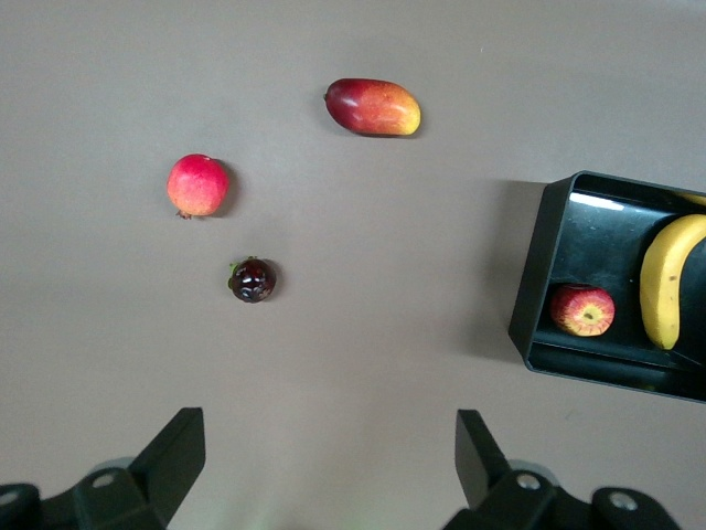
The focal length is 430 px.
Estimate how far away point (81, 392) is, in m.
0.661
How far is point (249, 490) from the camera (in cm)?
67.8
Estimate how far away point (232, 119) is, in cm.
57.9
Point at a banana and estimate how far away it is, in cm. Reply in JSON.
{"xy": [667, 282], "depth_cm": 55.0}
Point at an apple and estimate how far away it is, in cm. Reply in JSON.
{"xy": [584, 310], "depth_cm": 53.7}
